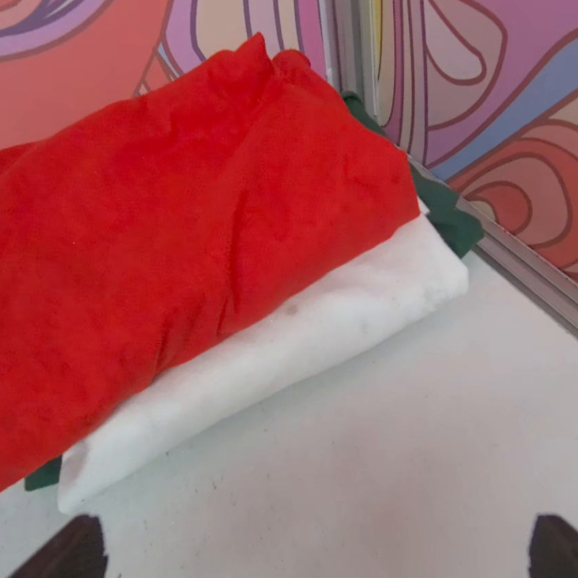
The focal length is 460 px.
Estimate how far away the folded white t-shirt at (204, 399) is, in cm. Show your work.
True span ≈ 22.0 cm
Opposite edges: (58, 490), (450, 249)
Span in the image = √((450 - 58)² + (490 - 249)²) = 460 px
Distance from the camera = focal length · true span / span in the image = 460 · 22.0 / 460 = 22.0 cm
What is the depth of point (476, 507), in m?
0.20
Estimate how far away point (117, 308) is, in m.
0.20
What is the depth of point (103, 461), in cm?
20.3
